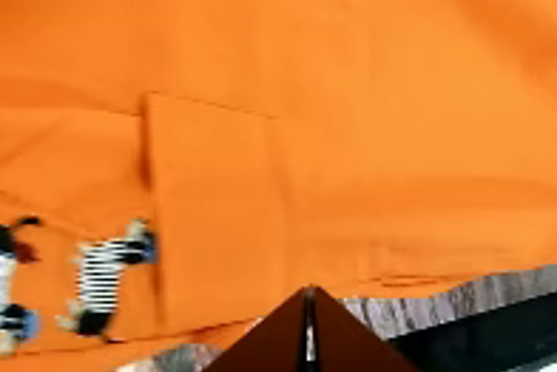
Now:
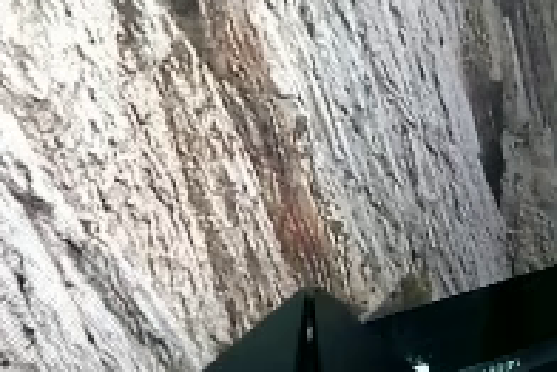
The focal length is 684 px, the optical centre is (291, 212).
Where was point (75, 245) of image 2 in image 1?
out of view
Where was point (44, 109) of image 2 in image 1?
out of view
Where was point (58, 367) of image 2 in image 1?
out of view
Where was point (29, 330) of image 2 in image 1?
out of view
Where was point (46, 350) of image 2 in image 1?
out of view
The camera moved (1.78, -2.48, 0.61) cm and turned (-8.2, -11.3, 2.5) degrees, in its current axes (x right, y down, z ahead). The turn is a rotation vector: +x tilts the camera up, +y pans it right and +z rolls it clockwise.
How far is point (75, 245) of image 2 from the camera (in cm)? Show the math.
In image 1: out of view, so can't triangulate
Estimated depth ≈ 26.9 cm
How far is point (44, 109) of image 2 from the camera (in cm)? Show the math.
In image 1: out of view, so can't triangulate
Estimated depth ≈ 25.5 cm
